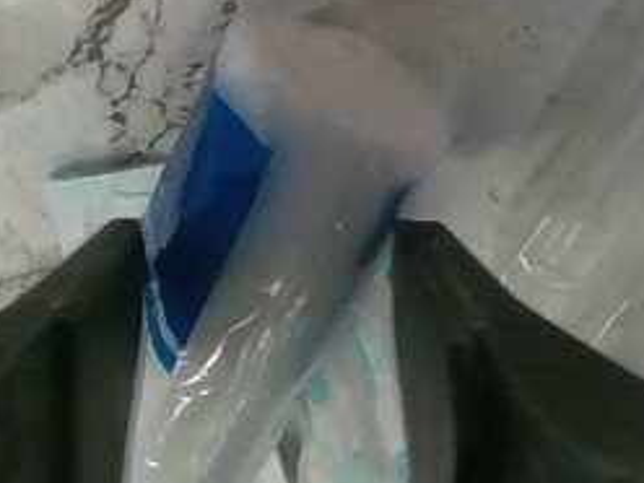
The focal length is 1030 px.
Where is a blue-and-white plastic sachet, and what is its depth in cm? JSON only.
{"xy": [260, 167], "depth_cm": 13.0}
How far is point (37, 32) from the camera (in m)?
0.170
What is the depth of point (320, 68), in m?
0.129
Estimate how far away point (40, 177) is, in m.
0.187
